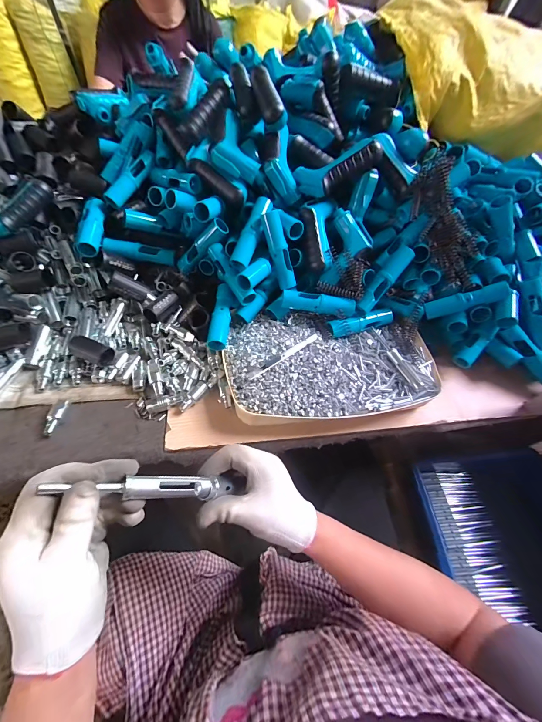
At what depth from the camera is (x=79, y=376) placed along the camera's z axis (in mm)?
462

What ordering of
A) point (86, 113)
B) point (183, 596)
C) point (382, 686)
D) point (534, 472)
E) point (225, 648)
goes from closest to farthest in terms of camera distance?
point (382, 686)
point (225, 648)
point (183, 596)
point (86, 113)
point (534, 472)

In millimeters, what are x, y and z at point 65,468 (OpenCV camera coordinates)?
(-161, 84, 226)

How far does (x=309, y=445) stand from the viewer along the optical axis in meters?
0.45

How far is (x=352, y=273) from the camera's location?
18.32 inches

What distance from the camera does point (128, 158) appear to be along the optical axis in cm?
53.8

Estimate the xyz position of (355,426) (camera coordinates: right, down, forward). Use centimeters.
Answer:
(14.0, 10.8, 47.4)

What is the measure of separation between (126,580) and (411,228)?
0.69m

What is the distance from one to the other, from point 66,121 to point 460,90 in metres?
0.74

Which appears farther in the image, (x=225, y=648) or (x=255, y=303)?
(x=255, y=303)

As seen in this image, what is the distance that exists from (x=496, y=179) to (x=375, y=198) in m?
0.24

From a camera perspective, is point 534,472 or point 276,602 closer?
point 276,602

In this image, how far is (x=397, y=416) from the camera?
0.48 m

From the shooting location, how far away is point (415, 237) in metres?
0.48

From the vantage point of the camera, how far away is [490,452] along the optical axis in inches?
27.27

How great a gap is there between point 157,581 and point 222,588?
3.92 inches

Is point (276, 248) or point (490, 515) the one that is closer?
point (276, 248)

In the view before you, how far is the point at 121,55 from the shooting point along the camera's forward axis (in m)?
1.03

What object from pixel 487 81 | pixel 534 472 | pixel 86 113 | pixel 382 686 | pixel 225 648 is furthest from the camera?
pixel 534 472

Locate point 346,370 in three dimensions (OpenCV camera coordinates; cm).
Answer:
(11.6, 1.5, 44.5)

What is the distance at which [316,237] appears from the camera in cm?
47.2

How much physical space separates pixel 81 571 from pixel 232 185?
50.9 cm

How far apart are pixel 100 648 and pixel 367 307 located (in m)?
0.60
